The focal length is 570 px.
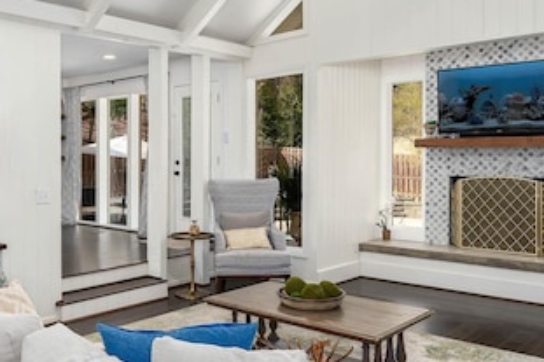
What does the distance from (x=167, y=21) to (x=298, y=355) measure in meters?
4.50

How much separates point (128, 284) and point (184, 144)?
201 centimetres

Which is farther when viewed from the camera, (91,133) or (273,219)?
(91,133)

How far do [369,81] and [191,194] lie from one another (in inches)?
96.4

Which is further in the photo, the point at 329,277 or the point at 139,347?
the point at 329,277

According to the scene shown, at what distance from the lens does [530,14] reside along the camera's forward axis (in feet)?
17.0

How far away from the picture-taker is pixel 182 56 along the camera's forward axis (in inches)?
260

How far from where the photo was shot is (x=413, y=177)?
6.80 metres

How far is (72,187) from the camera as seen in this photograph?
886 centimetres

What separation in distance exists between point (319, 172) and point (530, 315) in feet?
7.32

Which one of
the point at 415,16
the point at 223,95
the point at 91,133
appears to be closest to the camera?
the point at 415,16

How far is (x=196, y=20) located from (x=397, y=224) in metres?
3.31

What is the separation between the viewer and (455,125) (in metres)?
6.18

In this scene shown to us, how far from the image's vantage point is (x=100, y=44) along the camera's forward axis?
19.3ft

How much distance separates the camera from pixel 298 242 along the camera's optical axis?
21.3 ft

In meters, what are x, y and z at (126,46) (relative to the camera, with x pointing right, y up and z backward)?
(-1.58, 1.47, -5.97)

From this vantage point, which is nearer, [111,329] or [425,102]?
[111,329]

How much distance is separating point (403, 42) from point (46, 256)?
3897mm

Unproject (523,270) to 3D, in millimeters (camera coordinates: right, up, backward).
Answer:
(2213, -786, -5636)

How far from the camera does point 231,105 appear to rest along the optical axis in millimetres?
6757

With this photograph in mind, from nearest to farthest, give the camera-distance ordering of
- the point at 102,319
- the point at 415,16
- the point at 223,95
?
the point at 102,319, the point at 415,16, the point at 223,95

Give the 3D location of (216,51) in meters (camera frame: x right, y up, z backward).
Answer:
(-0.63, 1.43, -6.19)

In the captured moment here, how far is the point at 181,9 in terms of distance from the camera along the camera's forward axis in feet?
17.7
